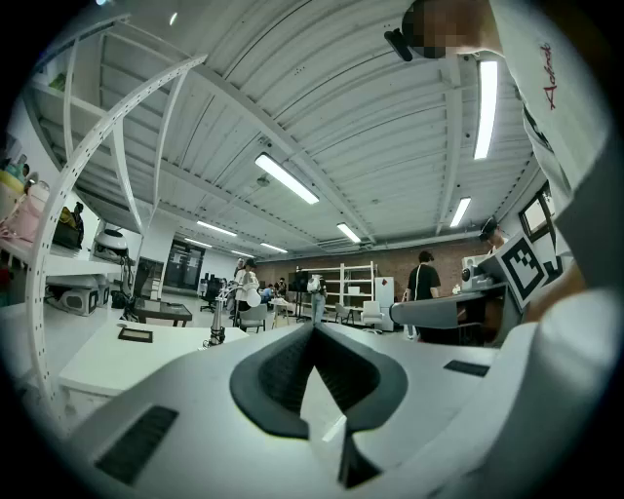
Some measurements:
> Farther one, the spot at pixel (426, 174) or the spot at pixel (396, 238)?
The spot at pixel (396, 238)
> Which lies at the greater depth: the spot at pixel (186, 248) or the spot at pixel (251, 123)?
The spot at pixel (186, 248)
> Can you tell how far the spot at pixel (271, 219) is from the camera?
3.76 metres
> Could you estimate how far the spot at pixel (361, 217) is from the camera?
3.56 metres
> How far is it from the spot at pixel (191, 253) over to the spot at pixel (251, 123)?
5.08 metres
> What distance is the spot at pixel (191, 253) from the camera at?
4.53 metres
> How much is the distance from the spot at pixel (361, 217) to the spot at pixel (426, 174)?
1.81 metres
